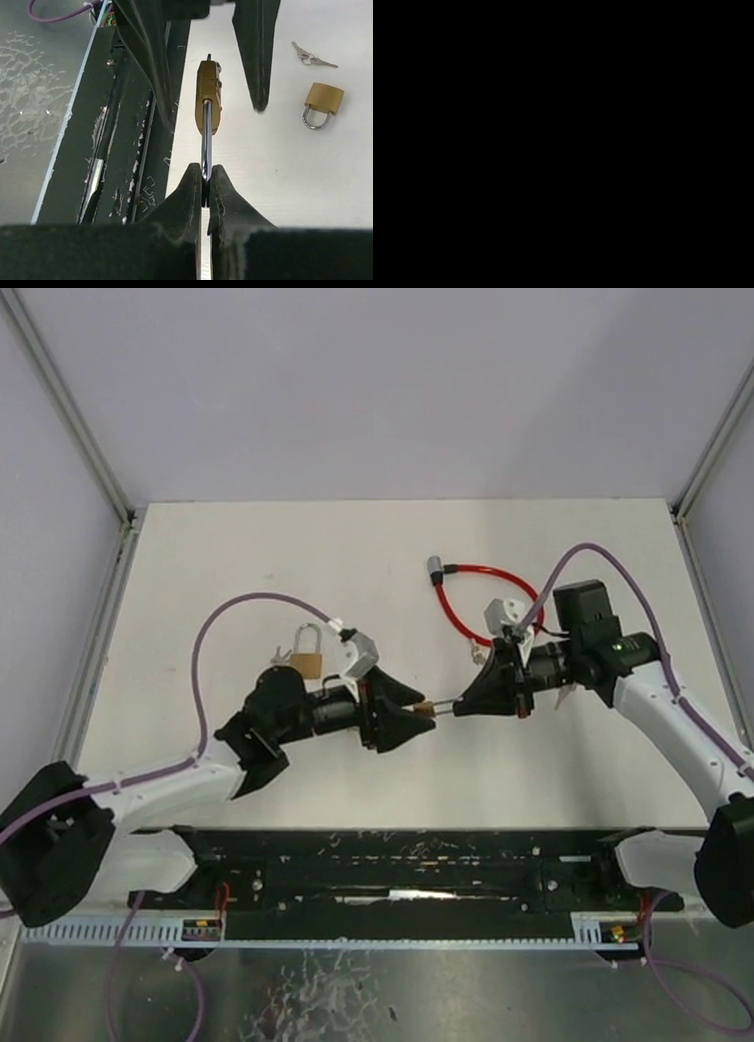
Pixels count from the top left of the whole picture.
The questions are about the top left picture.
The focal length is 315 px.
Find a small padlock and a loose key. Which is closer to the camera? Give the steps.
Small padlock: at (324, 102), depth ≈ 36.1 cm
Loose key: at (310, 58), depth ≈ 40.6 cm
Depths: 36.1 < 40.6
Answer: small padlock
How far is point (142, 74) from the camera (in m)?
0.458
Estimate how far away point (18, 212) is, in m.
0.399
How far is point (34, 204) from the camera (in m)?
0.399
